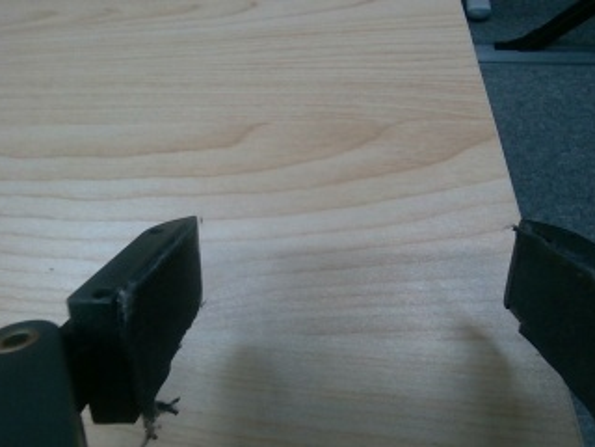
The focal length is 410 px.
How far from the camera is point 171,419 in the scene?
0.339ft

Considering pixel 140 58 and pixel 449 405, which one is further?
pixel 140 58

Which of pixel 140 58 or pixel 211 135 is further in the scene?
pixel 140 58

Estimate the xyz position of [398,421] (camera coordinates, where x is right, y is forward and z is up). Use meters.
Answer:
(0.025, 0.099, -0.049)

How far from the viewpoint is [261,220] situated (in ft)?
0.445

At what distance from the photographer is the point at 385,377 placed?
0.343 feet

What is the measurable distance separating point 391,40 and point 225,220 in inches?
4.77

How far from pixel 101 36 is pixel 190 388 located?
18.5 centimetres

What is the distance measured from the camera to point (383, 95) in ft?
0.549

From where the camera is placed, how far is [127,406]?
69mm

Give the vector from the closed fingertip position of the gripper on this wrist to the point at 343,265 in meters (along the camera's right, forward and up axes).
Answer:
(0.001, 0.012, -0.006)

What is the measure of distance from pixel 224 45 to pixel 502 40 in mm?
1230

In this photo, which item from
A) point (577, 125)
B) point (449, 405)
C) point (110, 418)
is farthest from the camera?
point (577, 125)

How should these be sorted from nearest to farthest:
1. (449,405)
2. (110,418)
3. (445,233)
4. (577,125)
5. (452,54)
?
1. (110,418)
2. (449,405)
3. (445,233)
4. (452,54)
5. (577,125)

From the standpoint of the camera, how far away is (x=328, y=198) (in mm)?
140

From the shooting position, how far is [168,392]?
0.107 meters

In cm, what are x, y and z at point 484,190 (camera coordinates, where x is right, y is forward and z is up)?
(6.4, 13.7, 1.1)

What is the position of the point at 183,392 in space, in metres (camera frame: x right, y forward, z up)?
(-0.030, 0.107, -0.044)

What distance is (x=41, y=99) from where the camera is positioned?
18.2cm

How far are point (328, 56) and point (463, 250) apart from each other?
111mm

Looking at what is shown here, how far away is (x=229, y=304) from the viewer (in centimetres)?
12.0

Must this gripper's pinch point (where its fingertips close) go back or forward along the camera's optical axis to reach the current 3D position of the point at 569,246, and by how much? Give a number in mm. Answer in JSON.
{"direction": "back", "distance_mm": 36}

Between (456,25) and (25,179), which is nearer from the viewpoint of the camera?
(25,179)

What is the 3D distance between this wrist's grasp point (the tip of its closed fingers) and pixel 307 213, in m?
0.028

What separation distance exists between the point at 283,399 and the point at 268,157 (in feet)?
0.280

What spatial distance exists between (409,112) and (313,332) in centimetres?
9.8

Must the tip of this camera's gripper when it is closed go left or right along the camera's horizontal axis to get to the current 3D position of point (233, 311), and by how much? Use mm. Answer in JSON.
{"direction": "left", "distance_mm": 32}
